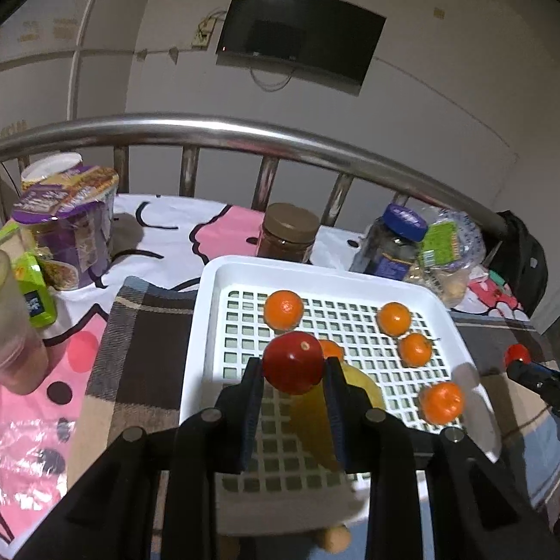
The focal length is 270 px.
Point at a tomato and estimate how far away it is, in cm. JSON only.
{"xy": [292, 360], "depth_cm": 11.2}
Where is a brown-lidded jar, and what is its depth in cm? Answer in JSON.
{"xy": [290, 228], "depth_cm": 30.3}
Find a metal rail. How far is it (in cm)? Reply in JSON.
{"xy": [194, 133], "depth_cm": 35.2}
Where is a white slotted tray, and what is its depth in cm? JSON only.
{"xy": [285, 493], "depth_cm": 15.4}
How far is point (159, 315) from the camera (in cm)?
24.0
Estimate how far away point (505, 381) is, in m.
0.308
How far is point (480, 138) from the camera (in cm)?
124.0
